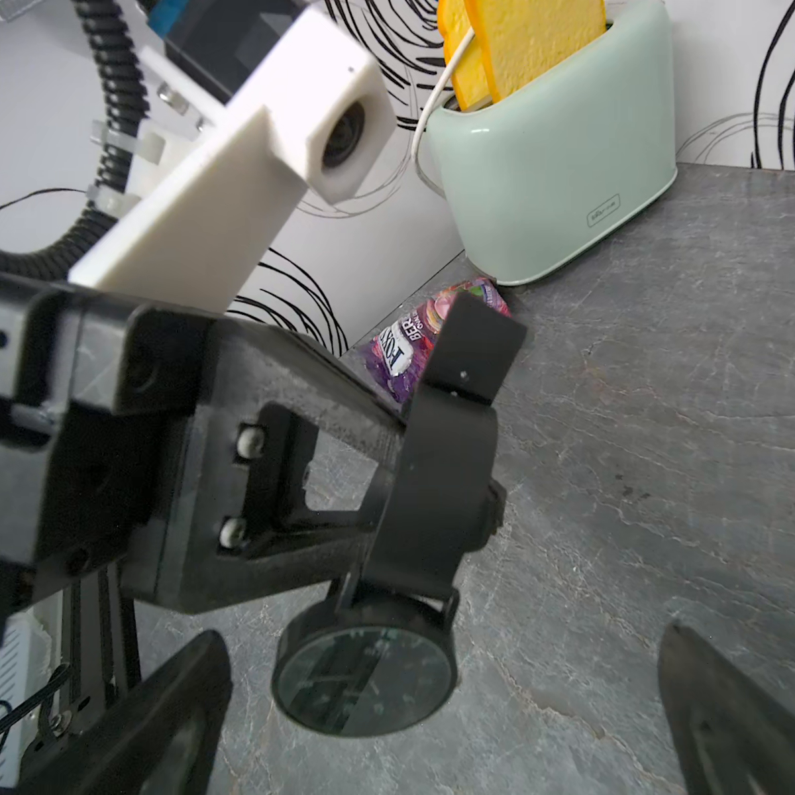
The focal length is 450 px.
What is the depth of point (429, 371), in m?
0.111
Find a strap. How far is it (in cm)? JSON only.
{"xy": [440, 475], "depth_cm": 9.5}
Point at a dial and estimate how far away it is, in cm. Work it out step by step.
Position in the image: (364, 678)
Edges: (274, 681), (454, 681)
Size in the image = 454 - 274 = 180 px
True size: about 3.9 cm
Distance = focal length * true size / size in the image = 450 * 3.9 / 180 = 9.8 cm
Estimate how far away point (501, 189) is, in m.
0.390
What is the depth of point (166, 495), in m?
0.103
